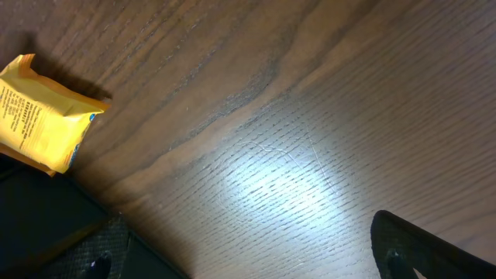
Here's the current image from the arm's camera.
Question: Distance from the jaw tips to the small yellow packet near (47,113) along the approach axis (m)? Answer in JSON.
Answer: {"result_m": 0.072}

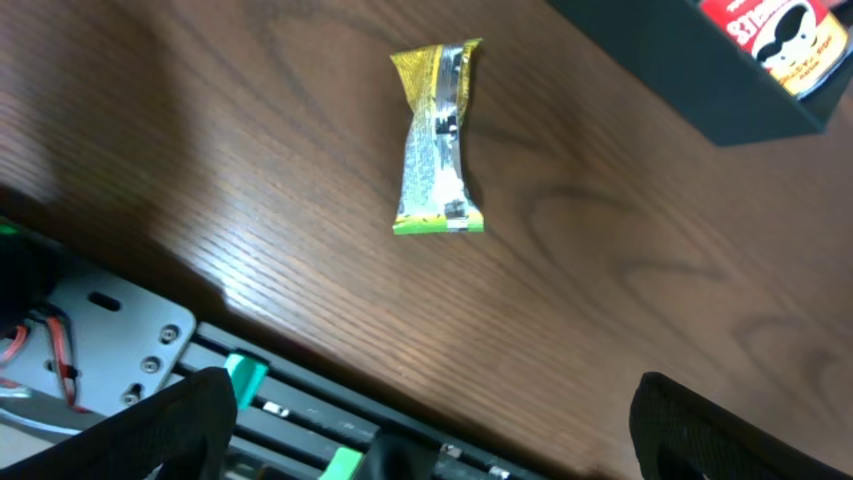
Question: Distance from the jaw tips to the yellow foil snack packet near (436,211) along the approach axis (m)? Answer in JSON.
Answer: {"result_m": 0.176}

